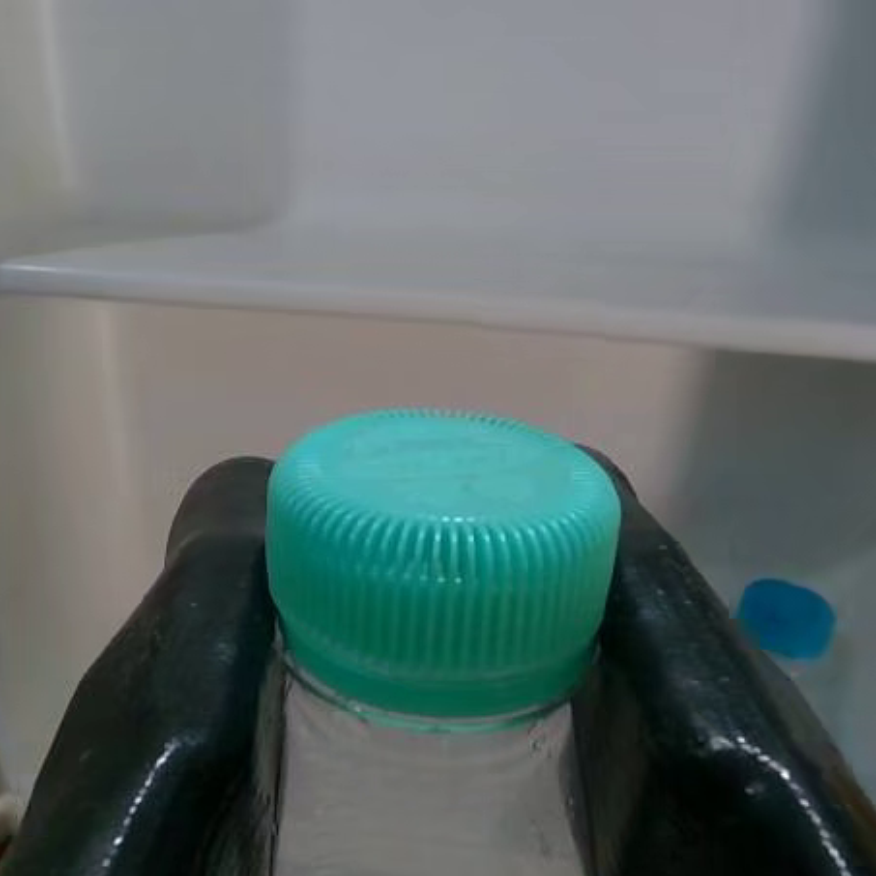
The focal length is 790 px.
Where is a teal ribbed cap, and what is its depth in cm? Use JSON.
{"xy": [441, 542], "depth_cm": 5.9}
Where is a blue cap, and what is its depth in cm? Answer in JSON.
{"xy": [786, 617], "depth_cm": 26.2}
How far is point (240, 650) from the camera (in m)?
0.060
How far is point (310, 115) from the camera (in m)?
0.237
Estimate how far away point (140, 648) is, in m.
0.060
